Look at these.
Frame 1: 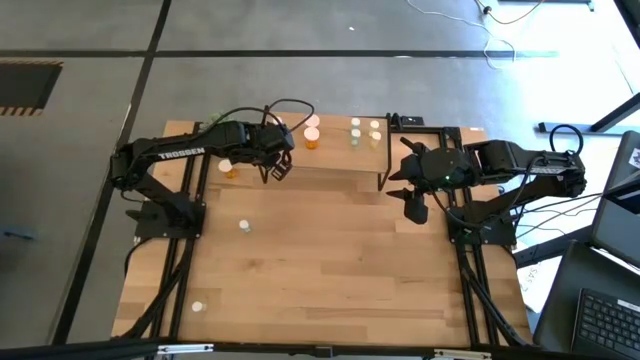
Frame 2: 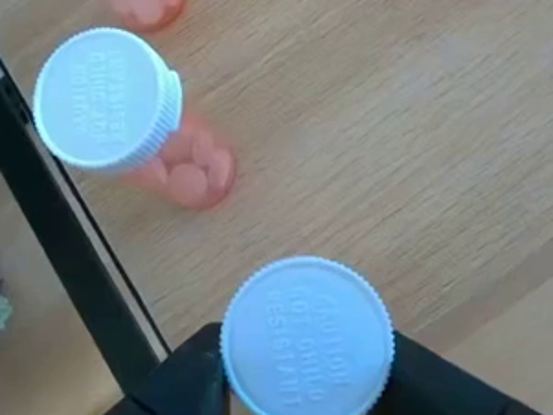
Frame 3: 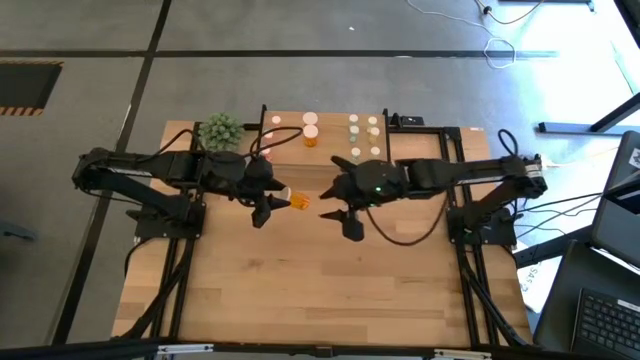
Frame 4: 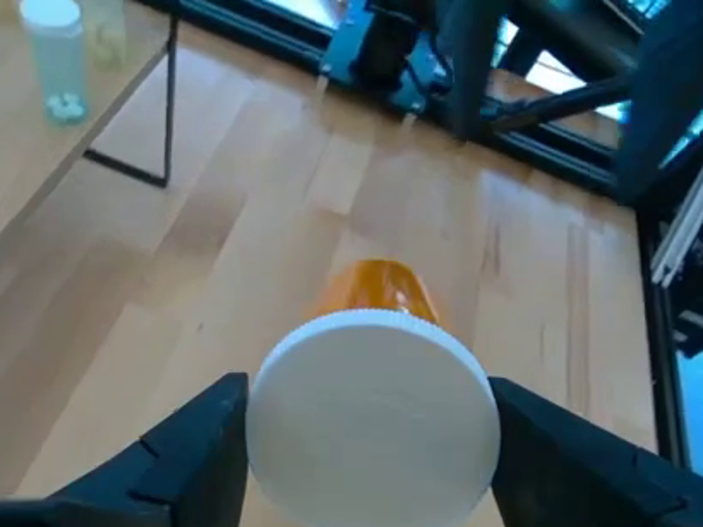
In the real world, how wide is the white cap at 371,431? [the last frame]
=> about 4.6 cm
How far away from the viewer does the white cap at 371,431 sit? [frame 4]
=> about 9.7 cm
